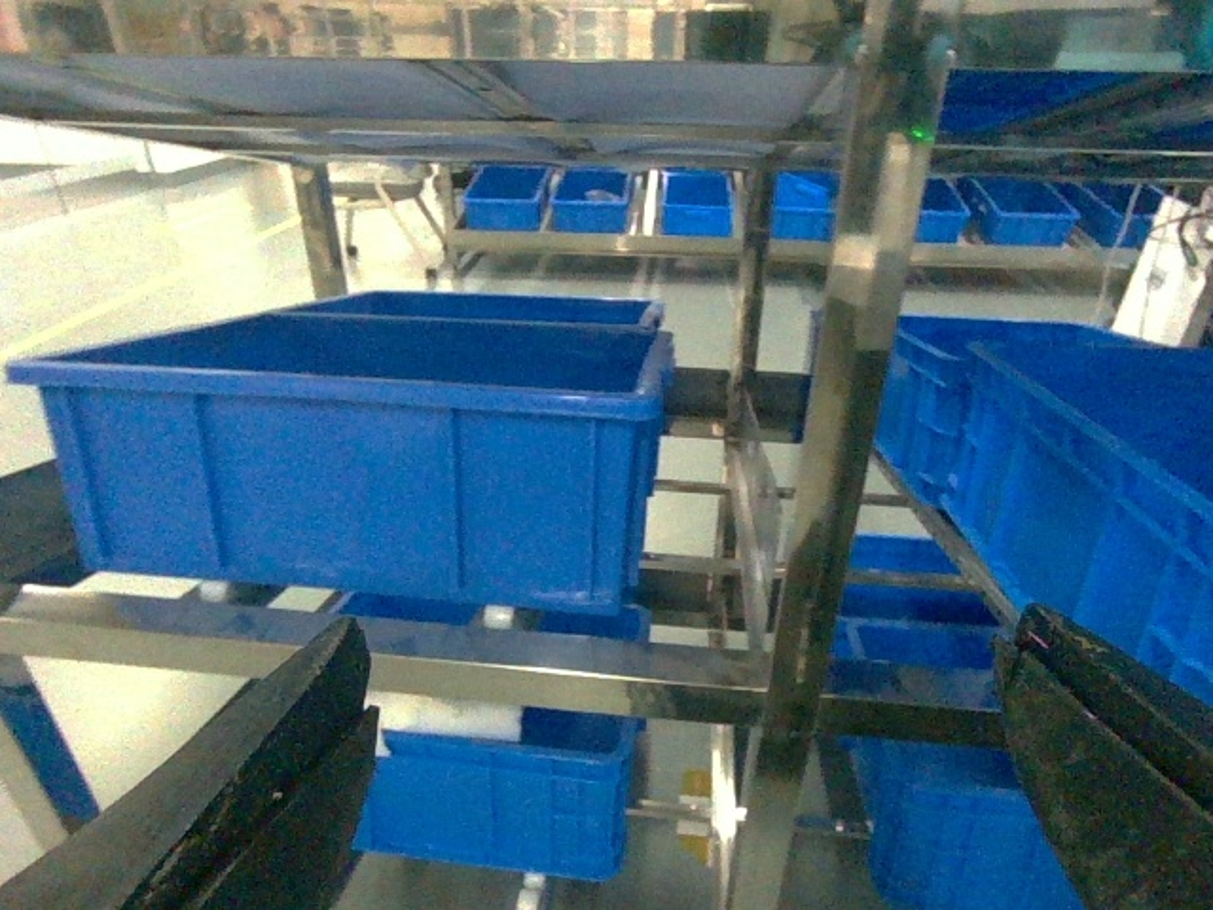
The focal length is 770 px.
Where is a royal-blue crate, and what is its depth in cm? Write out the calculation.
Location: (436, 459)
Endpoints: (53, 423), (653, 473)
Size in pixels = √((653 - 53)² + (473 - 423)²) = 602 px
True size ≈ 44.6 cm
Depth = focal length × true size / size in pixels = 770 × 44.6 / 602 = 57.0 cm
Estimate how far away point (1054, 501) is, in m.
0.541
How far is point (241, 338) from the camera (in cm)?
80.1
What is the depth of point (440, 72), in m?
0.413
